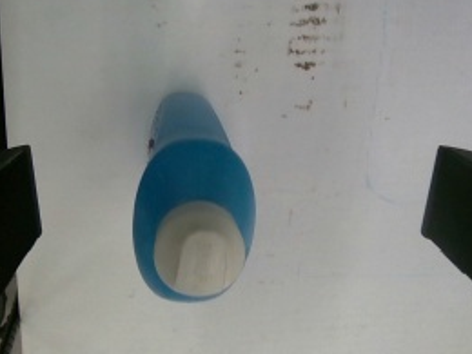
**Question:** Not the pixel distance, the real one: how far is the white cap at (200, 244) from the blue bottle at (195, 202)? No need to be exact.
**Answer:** 0.02 m

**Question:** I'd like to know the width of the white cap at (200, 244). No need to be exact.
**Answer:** 0.03 m

